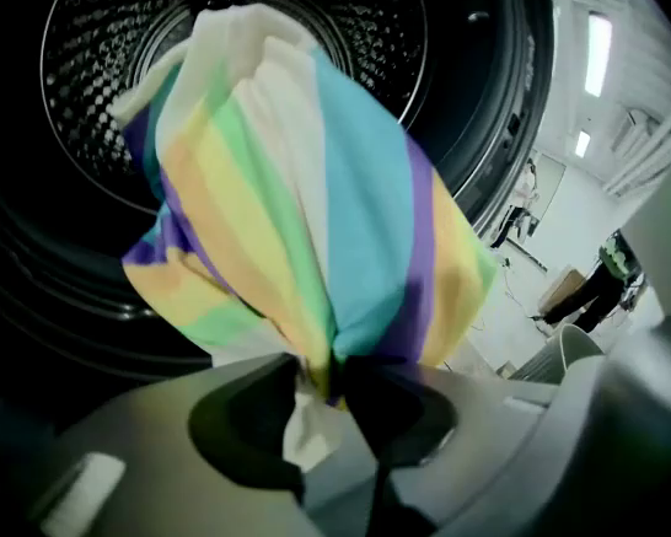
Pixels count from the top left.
greater camera distance (the spot at pixel x=477, y=219, the spot at pixel x=341, y=317) = spot at pixel x=477, y=219
the spot at pixel x=261, y=361 depth from viewpoint (centimeters) = 7.5
sensor-to-spot at pixel x=336, y=236 distance (centimeters) = 8.4
depth of the spot at pixel x=357, y=342 (centimeters) = 8.7
